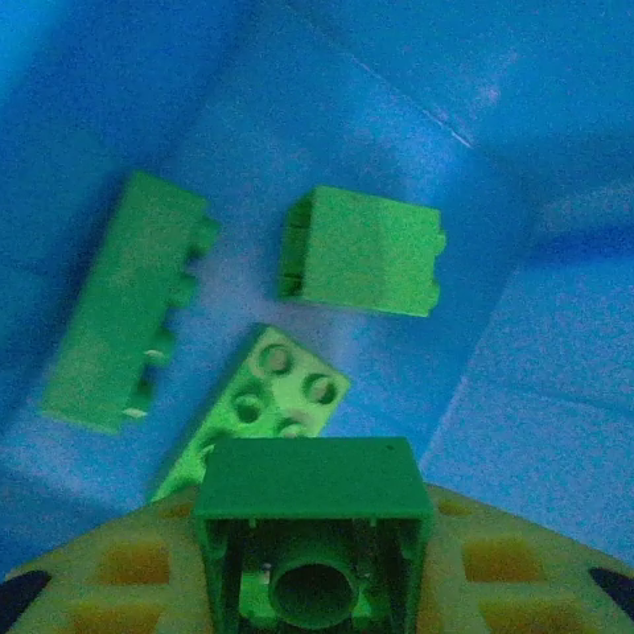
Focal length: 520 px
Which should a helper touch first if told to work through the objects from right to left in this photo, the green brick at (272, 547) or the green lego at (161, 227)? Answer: the green brick
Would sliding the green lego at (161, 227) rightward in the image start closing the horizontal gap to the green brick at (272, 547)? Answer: yes
